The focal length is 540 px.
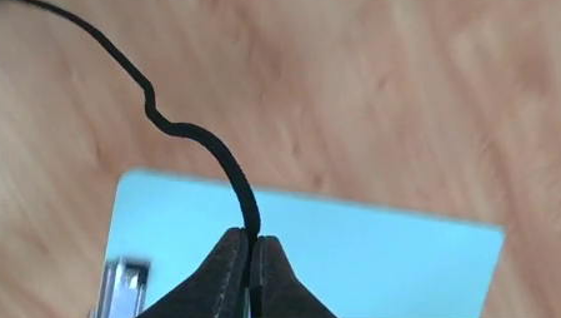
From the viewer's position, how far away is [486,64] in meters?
0.41

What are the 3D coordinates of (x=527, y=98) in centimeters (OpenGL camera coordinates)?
(19.7, 4.8, -43.0)

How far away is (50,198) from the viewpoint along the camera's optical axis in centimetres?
33.6

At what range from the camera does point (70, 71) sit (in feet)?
1.07

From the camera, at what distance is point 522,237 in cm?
45.6

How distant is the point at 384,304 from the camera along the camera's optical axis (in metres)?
0.42

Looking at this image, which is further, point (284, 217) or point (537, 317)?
point (537, 317)

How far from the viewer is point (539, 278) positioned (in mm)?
471

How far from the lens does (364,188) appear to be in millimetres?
401

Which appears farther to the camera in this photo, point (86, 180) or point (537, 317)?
point (537, 317)

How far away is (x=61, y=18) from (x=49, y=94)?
4.6 cm

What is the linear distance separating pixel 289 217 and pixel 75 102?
0.536ft

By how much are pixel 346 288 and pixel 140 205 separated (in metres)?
0.17

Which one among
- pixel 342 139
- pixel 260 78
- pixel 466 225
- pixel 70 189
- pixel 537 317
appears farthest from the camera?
pixel 537 317

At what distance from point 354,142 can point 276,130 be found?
0.196 ft

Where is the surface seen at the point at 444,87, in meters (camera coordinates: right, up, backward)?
(0.122, 0.053, -0.405)

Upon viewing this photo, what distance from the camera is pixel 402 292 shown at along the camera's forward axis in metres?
0.43

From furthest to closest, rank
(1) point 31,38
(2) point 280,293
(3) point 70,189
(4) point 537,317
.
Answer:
(4) point 537,317
(3) point 70,189
(1) point 31,38
(2) point 280,293

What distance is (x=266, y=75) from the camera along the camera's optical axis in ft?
1.19

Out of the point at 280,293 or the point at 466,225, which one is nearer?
the point at 280,293

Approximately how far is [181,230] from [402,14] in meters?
0.22

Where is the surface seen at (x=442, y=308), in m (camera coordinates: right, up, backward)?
(0.135, -0.125, -0.443)

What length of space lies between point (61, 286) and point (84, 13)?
0.17 m
